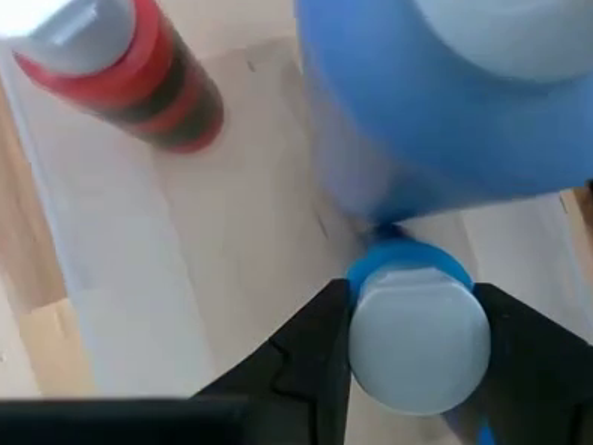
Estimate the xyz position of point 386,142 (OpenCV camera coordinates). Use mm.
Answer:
(11, -10, 60)

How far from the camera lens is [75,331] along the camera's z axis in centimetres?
18.5

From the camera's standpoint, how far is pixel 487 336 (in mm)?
84

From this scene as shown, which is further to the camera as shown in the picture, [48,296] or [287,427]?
[48,296]

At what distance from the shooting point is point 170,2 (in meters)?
0.183

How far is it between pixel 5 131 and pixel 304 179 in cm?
10.6

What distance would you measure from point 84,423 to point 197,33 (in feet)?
0.552

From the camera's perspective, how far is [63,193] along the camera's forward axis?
7.29 inches

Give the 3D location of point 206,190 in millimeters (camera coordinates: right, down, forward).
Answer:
(-32, -12, 182)

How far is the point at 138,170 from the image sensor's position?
0.603ft

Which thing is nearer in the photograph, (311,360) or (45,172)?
(311,360)

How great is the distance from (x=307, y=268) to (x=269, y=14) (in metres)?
0.094

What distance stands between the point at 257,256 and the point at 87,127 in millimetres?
76

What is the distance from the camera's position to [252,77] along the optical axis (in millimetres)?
181

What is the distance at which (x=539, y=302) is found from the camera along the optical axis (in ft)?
0.570

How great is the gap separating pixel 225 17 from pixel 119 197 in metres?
0.076

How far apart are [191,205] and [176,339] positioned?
1.90 inches

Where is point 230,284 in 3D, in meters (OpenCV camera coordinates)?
(-0.023, 0.022, 0.181)

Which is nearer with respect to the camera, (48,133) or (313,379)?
(313,379)

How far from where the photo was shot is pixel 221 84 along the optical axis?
18.2cm

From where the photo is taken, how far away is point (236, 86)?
182mm
